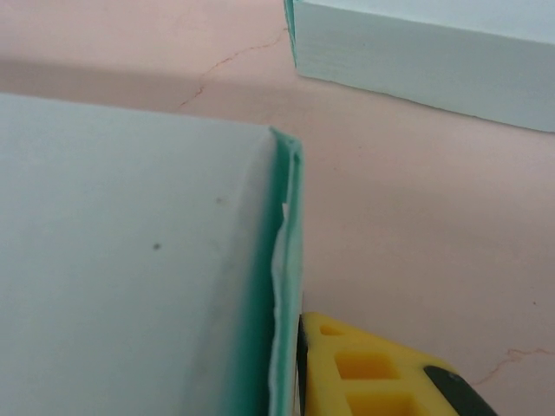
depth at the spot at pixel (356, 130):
5.7 inches
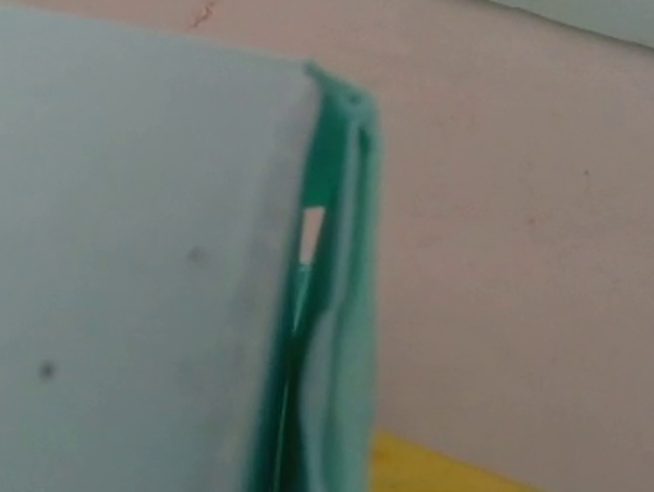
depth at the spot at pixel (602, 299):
5.2 inches
